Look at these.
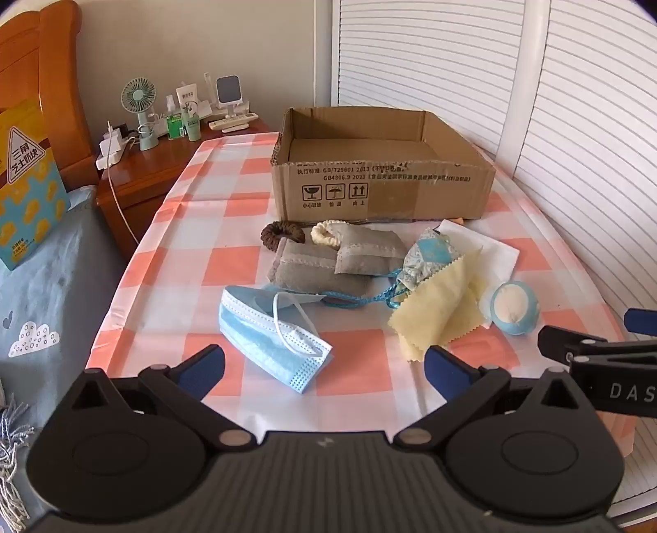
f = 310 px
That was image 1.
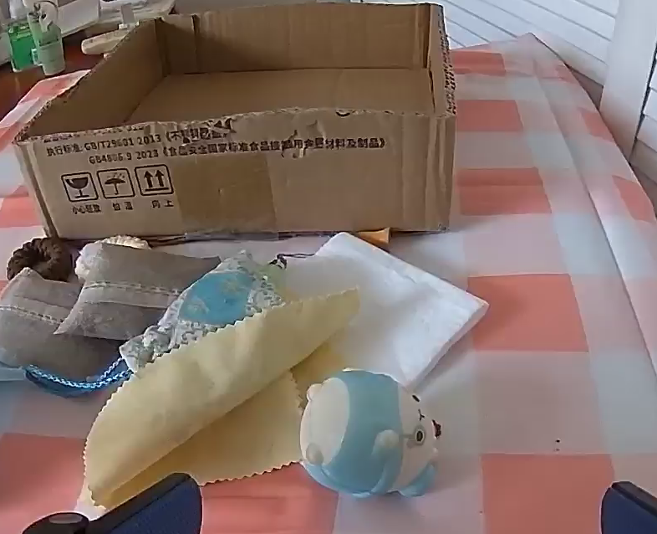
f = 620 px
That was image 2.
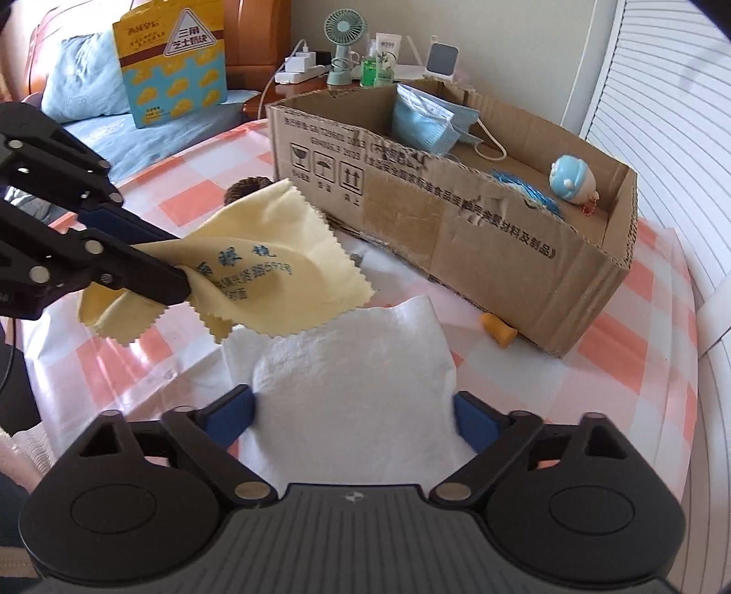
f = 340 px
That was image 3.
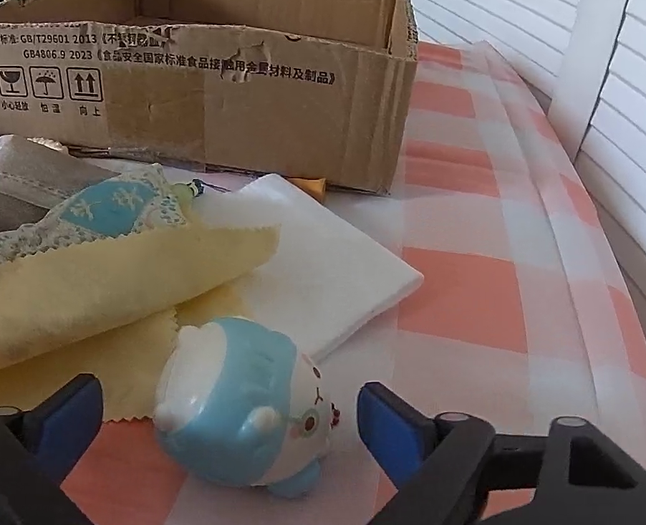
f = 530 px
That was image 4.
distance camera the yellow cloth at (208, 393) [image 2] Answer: 24.2cm
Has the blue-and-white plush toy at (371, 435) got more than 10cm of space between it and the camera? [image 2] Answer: yes
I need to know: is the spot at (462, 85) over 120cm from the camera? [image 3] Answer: no
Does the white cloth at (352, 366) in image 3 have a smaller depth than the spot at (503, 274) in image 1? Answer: yes
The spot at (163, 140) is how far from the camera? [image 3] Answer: 55.3cm
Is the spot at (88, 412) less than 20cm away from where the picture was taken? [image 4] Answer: yes
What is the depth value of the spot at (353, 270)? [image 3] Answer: 13.8cm
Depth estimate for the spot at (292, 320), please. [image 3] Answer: 12.7cm
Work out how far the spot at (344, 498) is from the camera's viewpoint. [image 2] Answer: 22.7cm
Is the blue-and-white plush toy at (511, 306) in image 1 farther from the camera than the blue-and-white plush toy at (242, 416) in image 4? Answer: yes
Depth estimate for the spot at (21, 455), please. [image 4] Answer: 6.9cm
